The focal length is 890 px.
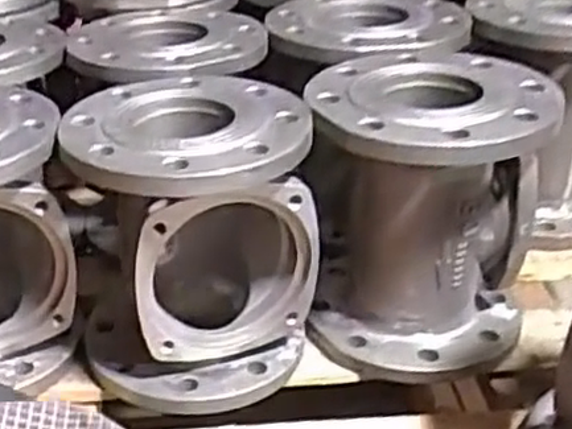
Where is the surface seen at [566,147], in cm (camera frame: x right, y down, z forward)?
(26.7, -6.3, 92.2)

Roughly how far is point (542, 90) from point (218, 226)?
27.8 cm

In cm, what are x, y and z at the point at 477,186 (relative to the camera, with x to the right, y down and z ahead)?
(14.8, -2.0, 73.5)

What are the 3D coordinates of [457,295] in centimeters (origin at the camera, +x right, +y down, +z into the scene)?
(14.6, 7.1, 79.7)

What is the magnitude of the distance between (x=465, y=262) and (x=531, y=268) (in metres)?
0.18

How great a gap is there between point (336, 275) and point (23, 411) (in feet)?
2.12

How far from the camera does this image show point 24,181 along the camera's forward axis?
0.68m

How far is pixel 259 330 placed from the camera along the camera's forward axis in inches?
29.45

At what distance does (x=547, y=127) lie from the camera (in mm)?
679

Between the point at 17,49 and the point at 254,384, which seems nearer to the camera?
the point at 254,384

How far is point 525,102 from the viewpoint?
70.7cm

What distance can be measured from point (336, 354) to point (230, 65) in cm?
27.5

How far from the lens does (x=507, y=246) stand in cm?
77.9

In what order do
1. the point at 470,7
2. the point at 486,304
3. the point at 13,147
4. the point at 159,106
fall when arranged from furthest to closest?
the point at 470,7
the point at 486,304
the point at 159,106
the point at 13,147

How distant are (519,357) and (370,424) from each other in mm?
163

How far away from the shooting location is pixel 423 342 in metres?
0.78

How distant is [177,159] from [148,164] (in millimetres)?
21

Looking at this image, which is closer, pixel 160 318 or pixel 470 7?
pixel 160 318

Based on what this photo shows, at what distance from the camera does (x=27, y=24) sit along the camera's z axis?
0.93m

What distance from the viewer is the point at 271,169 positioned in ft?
2.13

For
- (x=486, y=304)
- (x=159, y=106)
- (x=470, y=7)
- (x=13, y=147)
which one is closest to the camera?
(x=13, y=147)

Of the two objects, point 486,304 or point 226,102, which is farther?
point 486,304

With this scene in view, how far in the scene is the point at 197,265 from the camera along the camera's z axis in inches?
31.72
